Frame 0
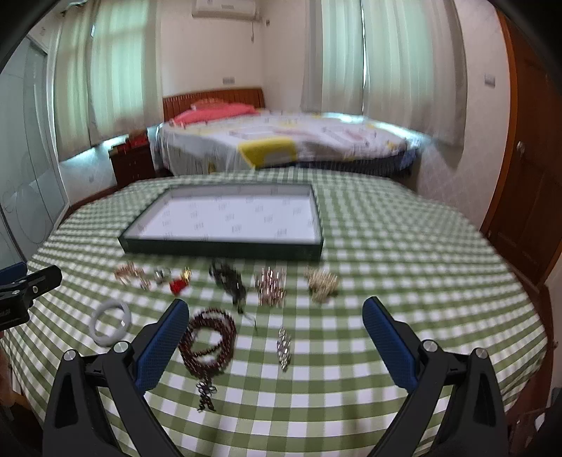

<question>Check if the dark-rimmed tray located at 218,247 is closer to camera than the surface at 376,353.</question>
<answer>No</answer>
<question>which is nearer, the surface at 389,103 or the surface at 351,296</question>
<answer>surface at 351,296</answer>
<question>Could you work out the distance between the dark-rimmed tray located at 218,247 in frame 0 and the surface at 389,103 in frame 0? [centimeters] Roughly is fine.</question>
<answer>173</answer>
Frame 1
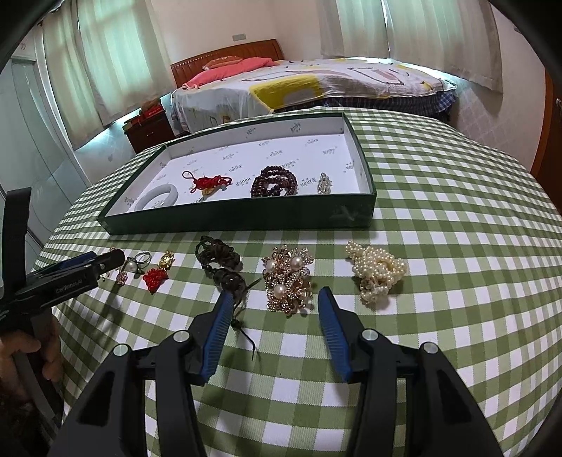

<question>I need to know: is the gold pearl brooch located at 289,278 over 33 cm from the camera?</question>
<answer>No</answer>
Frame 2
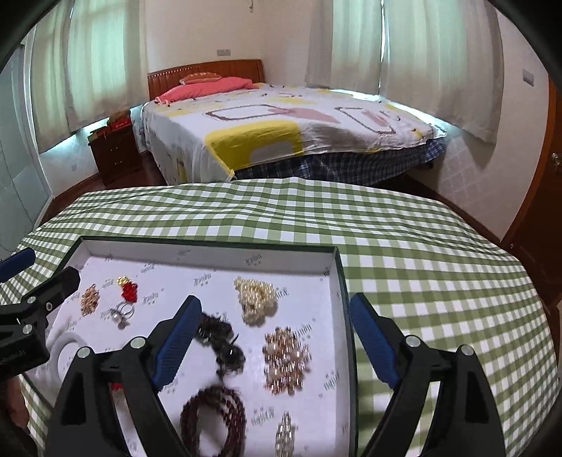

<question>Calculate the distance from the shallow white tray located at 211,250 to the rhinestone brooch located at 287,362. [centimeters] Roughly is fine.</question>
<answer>12</answer>
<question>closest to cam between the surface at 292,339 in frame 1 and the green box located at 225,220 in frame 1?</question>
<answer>surface at 292,339 in frame 1</answer>
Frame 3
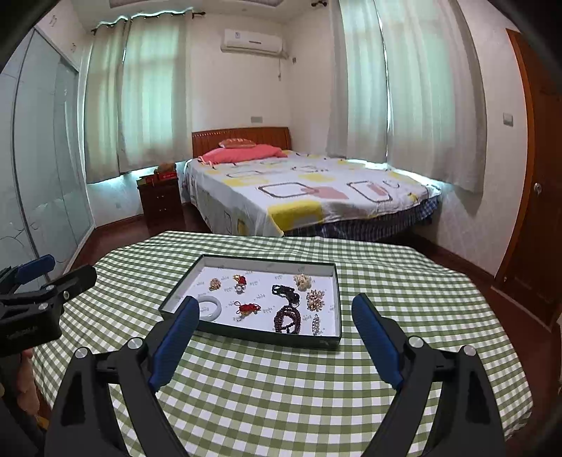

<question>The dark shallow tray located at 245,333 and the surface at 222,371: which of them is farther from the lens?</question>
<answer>dark shallow tray located at 245,333</answer>
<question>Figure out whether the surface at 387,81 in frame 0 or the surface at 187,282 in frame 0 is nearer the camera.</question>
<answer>surface at 187,282 in frame 0</answer>
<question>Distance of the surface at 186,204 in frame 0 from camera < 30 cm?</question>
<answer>No</answer>
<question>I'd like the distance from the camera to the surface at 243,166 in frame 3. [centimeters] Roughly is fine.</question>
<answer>171</answer>
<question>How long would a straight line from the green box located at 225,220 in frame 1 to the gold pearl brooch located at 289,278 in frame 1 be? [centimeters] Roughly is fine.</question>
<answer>8</answer>
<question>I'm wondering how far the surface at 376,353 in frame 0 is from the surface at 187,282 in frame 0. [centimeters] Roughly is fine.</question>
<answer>24</answer>
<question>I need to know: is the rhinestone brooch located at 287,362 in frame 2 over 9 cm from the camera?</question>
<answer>Yes</answer>
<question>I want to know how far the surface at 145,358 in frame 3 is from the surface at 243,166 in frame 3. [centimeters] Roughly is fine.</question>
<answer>179</answer>
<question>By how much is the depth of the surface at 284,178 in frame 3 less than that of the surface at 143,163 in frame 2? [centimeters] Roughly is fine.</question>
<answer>66</answer>
